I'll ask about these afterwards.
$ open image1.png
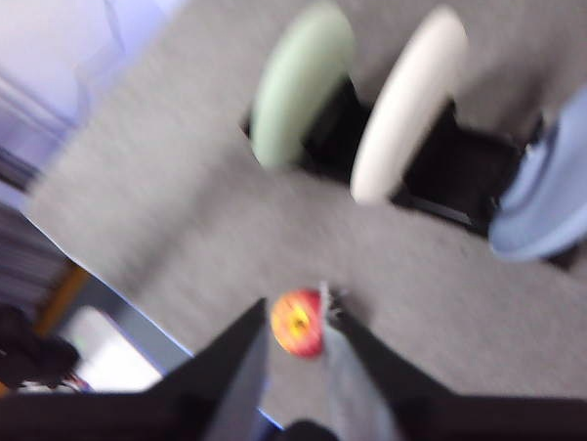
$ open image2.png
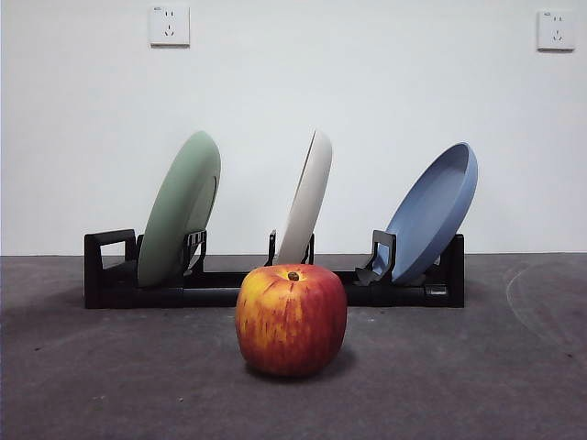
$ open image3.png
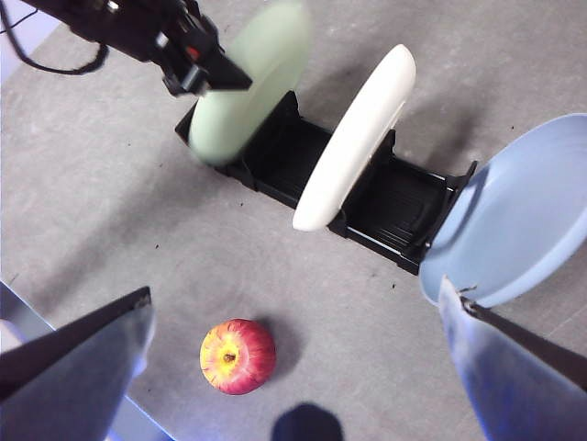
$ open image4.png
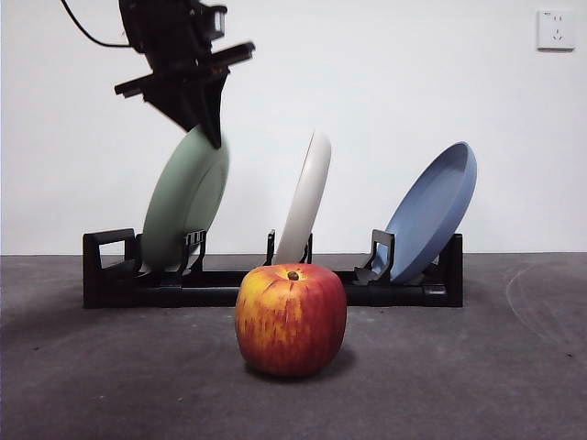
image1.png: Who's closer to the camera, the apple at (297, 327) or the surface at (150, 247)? The apple at (297, 327).
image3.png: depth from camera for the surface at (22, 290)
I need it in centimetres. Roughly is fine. 55 centimeters.
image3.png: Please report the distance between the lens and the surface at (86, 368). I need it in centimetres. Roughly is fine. 9 centimeters.
